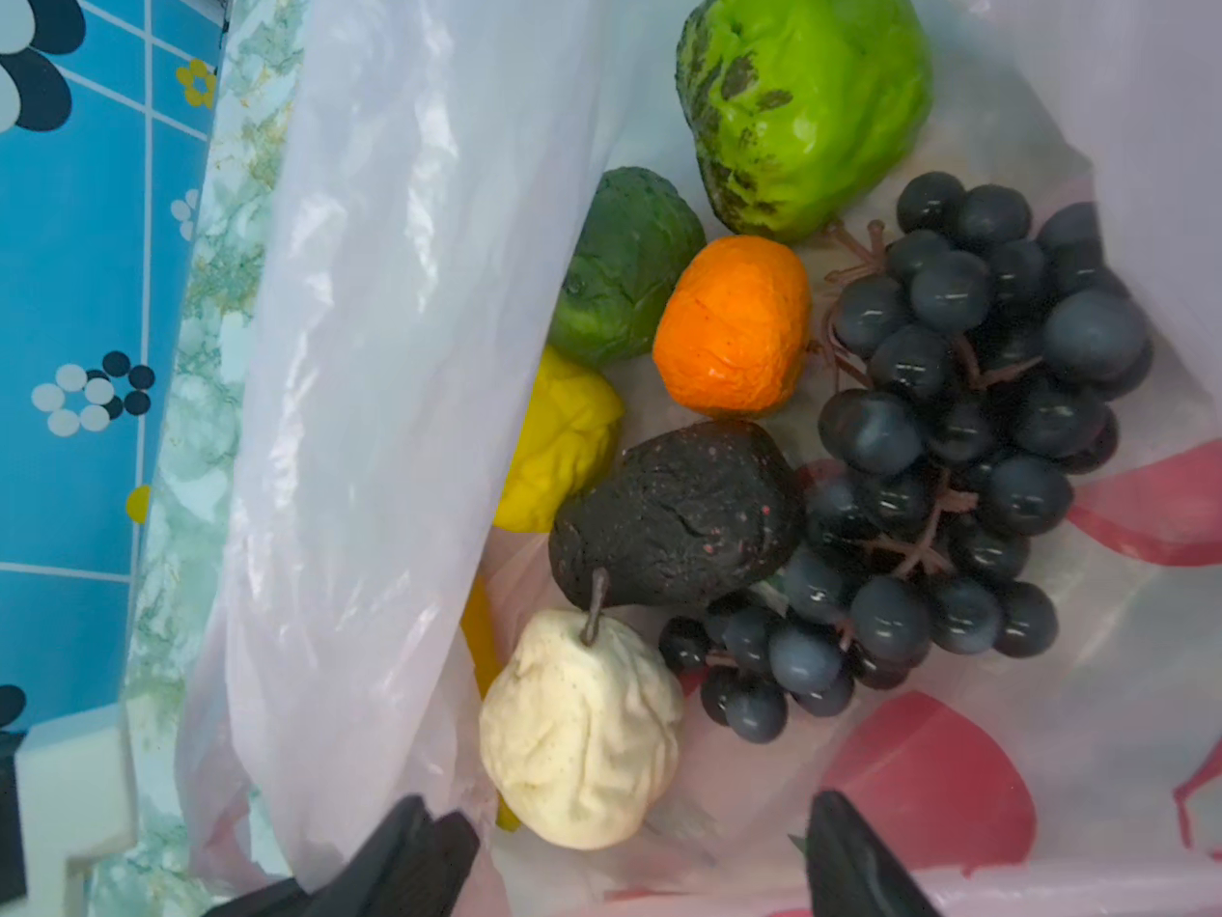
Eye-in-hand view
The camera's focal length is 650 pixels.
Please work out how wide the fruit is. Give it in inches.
1.6 in
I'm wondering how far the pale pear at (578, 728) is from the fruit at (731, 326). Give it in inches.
4.3 in
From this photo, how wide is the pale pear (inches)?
2.3 in
